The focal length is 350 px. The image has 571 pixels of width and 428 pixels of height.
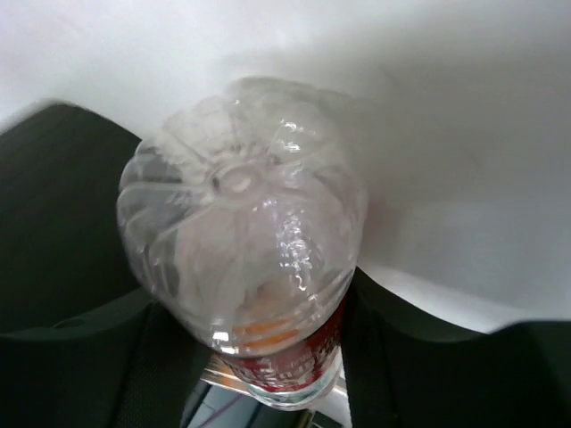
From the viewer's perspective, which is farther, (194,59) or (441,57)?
(194,59)

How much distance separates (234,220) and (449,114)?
58mm

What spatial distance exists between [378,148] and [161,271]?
2.72 inches

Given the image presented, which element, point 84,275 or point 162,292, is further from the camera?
point 84,275

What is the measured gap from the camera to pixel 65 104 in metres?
0.176

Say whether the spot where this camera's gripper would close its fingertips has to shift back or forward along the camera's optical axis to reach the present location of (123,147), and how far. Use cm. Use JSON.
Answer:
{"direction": "forward", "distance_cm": 2.0}

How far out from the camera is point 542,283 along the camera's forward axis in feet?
0.351

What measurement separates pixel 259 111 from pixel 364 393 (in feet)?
0.275

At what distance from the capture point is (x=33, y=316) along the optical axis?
134 millimetres

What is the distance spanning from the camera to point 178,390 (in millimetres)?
107

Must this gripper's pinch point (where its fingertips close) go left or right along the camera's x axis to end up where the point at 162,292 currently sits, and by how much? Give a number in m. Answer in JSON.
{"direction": "left", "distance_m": 0.028}

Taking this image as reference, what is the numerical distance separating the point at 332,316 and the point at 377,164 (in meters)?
0.046

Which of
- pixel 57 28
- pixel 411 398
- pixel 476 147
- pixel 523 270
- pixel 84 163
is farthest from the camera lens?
pixel 84 163

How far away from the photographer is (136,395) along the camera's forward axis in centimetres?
7.8

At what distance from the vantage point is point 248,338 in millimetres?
86

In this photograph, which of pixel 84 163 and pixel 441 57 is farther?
pixel 84 163

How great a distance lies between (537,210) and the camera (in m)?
0.087

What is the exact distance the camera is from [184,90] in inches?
4.79

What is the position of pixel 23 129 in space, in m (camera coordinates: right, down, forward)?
(-0.127, -0.043, 0.167)

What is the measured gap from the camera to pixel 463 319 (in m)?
0.148

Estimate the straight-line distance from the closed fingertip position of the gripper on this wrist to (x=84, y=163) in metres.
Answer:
0.098

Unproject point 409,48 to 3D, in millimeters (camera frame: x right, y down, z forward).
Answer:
(26, -36, 72)

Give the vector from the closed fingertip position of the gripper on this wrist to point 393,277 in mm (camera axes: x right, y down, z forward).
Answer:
(53, 9, 1)

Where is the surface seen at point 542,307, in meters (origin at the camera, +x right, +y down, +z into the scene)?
(0.086, 0.029, 0.116)

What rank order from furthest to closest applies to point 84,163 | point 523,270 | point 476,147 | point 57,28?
point 84,163 → point 57,28 → point 523,270 → point 476,147

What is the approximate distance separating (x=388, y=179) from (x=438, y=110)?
0.096 ft
